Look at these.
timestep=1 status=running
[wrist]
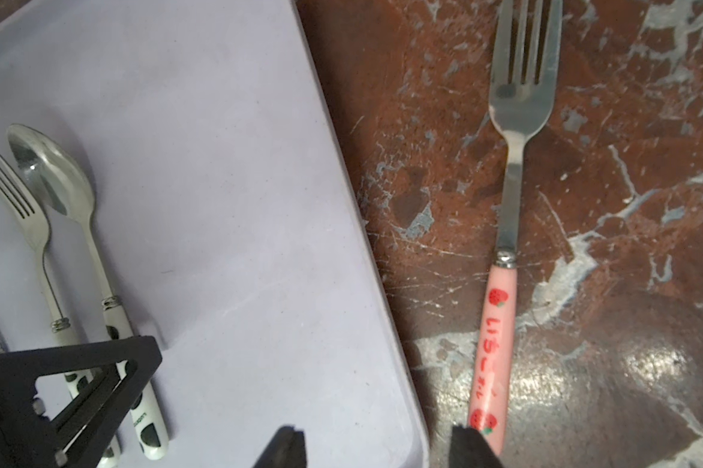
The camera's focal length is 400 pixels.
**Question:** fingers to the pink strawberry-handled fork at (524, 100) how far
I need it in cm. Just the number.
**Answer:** 12.1

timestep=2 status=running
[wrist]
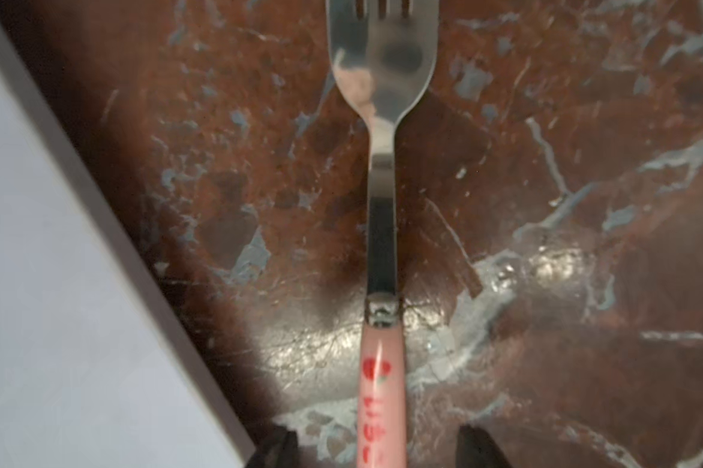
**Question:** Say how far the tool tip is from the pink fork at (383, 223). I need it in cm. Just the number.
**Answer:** 4.8

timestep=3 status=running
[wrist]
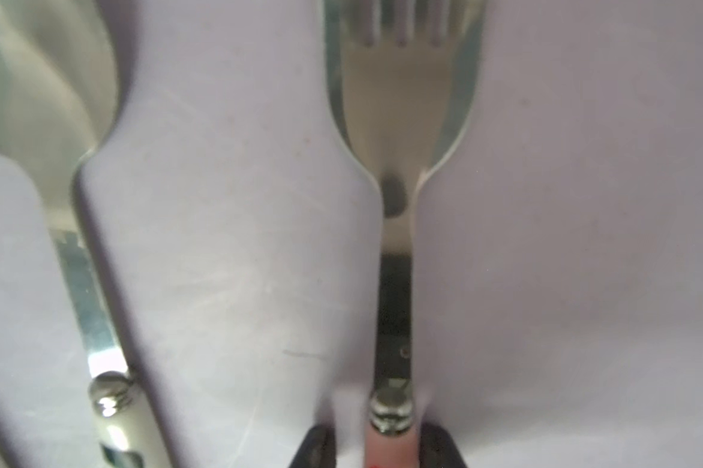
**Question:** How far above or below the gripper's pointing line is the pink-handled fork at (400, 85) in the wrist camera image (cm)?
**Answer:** up: 7.6

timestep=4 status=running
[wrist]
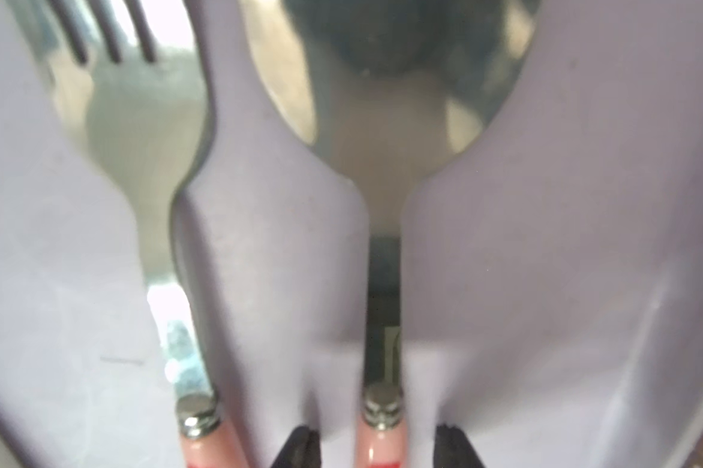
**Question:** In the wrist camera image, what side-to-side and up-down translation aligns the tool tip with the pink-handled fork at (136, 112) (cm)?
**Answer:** left: 3.8, up: 7.3

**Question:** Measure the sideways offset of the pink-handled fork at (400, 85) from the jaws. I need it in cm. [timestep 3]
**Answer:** right: 0.3

